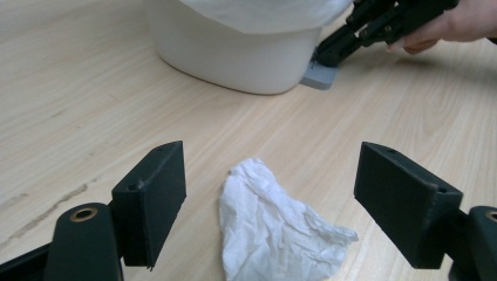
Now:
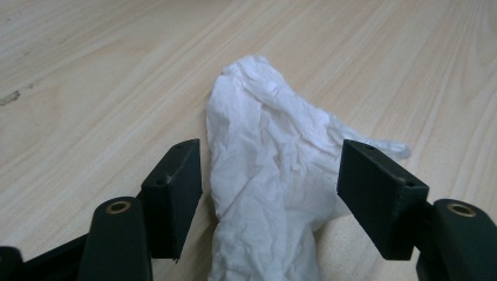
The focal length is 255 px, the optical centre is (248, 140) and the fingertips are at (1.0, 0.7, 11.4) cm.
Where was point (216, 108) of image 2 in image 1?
[226, 201]
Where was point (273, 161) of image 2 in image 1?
[266, 241]
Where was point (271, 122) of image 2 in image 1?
[264, 212]
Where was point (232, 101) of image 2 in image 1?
[238, 196]
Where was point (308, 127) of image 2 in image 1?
[290, 214]
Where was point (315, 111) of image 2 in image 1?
[295, 203]
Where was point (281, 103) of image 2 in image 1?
[272, 197]
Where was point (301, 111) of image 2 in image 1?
[285, 204]
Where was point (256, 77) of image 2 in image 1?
[254, 176]
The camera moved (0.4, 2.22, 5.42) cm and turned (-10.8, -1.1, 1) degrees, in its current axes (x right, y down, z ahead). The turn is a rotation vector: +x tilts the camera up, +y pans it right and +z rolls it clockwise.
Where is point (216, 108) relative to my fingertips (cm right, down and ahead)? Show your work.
In image 1: (226, 201)
Lens distortion: small
With the camera's turn undone = (226, 201) rotated by (10.8, 1.1, -1) degrees = (232, 152)
Shift in y = 152 - 108 = 44 px
Pixels from centre = 152 - 140 = 12 px
Depth = (focal length * move down - pixels from centre * move ahead) / shift = (255 * 2.22 - 12 * 5.42) / 44 = (566.1 - 65.04) / 44 = 501.06 / 44 = 11.4 cm
Right of the camera = (x - centre x) * depth / focal length = (216 - 248) * 11.4 / 255 = -1.4 cm
Down from the camera = (y - centre y) * depth / focal length = (108 - 140) * 11.4 / 255 = -1.4 cm
From the fingertips = (right, down, depth) - fingertips = (-1.4, -1.4, 11.4) - (1.0, 0.7, 11.4) = (-2.4, -2.1, 0.0) cm
Is that point where the fingertips would close? no
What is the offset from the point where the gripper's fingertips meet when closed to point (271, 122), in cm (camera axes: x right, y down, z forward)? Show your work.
In image 1: (264, 212)
Lens distortion: small
With the camera's turn undone = (264, 212) rotated by (10.8, 1.1, -1) degrees = (269, 162)
Shift in y = 162 - 122 = 40 px
Pixels from centre = 162 - 140 = 22 px
Depth = (focal length * move down - pixels from centre * move ahead) / shift = (255 * 2.22 - 22 * 5.42) / 40 = (566.1 - 119.24) / 40 = 446.86 / 40 = 11.2 cm
Right of the camera = (x - centre x) * depth / focal length = (271 - 248) * 11.2 / 255 = 1.0 cm
Down from the camera = (y - centre y) * depth / focal length = (122 - 140) * 11.2 / 255 = -0.8 cm
From the fingertips = (right, down, depth) - fingertips = (1.0, -0.8, 11.2) - (1.0, 0.7, 11.4) = (0.0, -1.5, -0.2) cm
Is that point where the fingertips would close? maybe
